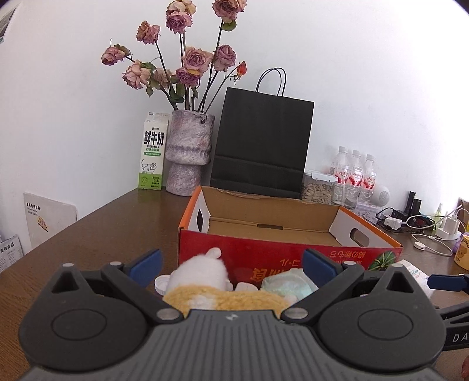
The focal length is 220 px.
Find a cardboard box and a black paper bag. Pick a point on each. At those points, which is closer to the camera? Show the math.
Cardboard box: at (258, 228), depth ≈ 45.8 cm
Black paper bag: at (264, 131), depth ≈ 57.5 cm
Comparison: 45.8 < 57.5
Closer: cardboard box
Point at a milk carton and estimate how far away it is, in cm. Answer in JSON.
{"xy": [155, 127], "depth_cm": 58.5}
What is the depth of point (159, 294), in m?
0.215
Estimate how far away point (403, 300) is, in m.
0.052
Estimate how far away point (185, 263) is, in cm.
20.0
